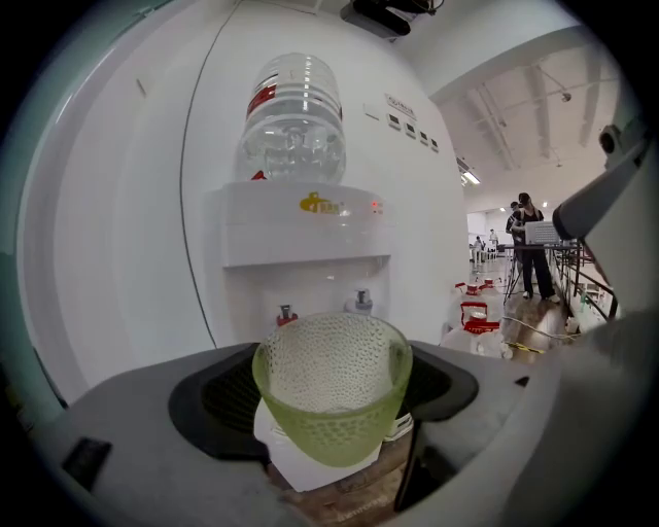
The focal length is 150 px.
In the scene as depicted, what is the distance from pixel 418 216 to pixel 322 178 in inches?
25.62

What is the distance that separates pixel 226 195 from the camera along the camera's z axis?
159 mm

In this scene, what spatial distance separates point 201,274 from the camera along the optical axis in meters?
0.36

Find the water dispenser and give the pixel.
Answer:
(310,238)

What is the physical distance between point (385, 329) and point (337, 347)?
36 mm

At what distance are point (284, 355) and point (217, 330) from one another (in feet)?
0.47

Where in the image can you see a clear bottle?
(293, 118)

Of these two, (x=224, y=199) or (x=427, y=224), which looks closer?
(x=224, y=199)

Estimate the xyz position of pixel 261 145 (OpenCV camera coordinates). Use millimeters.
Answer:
(-131, -222, 235)

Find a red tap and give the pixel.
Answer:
[286, 314]

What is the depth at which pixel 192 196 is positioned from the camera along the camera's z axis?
1.099ft

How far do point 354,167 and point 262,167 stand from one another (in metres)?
0.44

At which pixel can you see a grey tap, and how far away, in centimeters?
[362,302], 22.2 centimeters

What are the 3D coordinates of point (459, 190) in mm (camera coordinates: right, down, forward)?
(1044, -592, 975)

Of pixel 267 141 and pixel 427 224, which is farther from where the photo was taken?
pixel 427 224

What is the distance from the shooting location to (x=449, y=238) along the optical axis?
87.9 cm

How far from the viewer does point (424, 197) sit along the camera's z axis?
0.76 meters

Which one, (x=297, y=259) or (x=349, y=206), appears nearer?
(x=297, y=259)

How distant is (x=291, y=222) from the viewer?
0.627 feet

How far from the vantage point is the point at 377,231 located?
0.809ft

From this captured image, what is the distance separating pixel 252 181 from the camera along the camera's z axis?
0.17 meters
